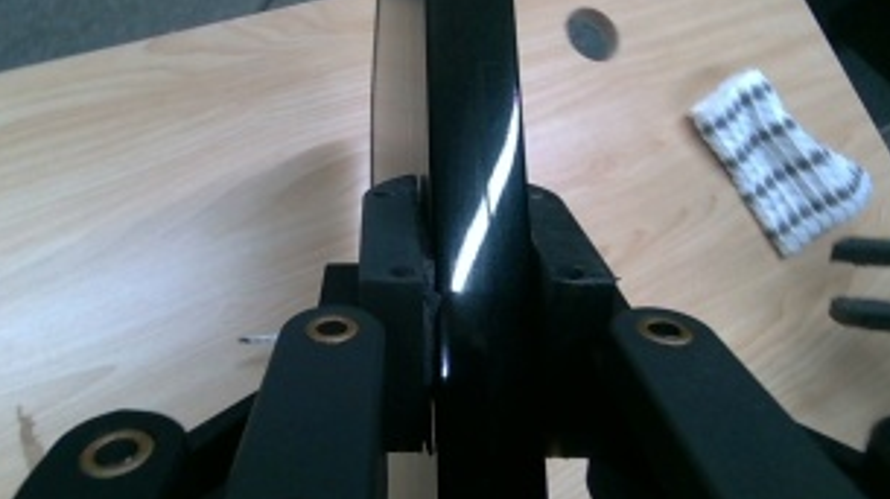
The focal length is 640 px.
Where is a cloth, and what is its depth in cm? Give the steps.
Location: (803, 188)
Opposite edges: (731, 76), (831, 227)
Span in the image = √((831 - 731)² + (227 - 76)²) = 181 px
Actual span ≈ 14.5 cm
Distance from the camera = focal length · actual span / span in the image = 640 · 14.5 / 181 = 51.3 cm
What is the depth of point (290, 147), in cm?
43.0
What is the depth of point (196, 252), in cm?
39.6
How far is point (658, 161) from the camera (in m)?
0.510
